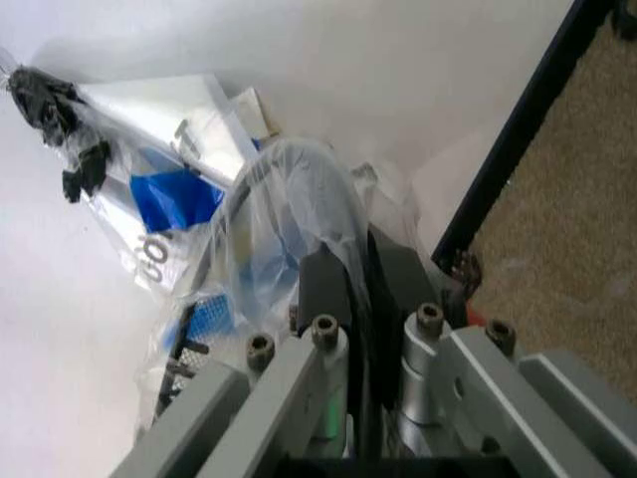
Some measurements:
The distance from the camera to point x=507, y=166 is 475 mm.
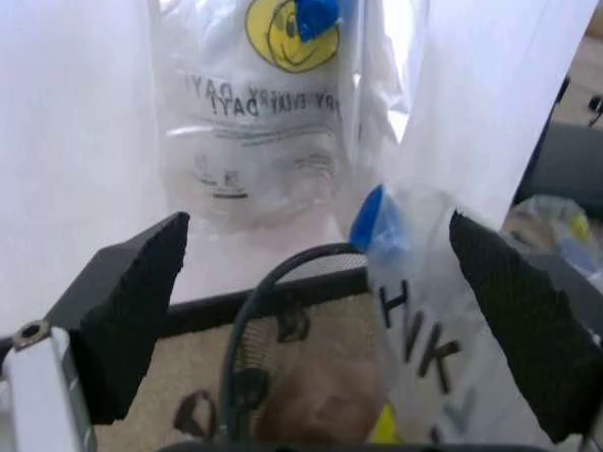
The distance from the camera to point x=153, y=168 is 410 mm.
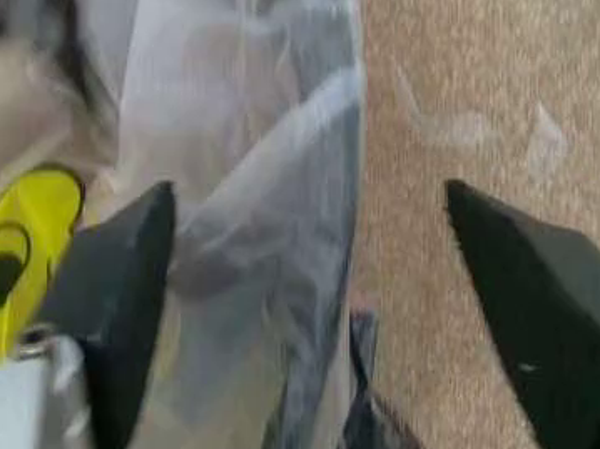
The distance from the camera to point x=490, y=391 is 338 mm.
